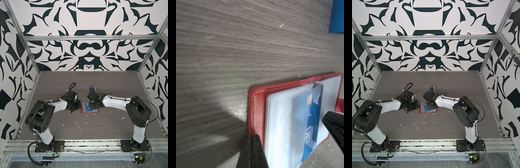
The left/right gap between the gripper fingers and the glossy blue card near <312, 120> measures 7.0 cm right.
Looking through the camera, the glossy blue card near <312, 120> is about 12.7 cm away.
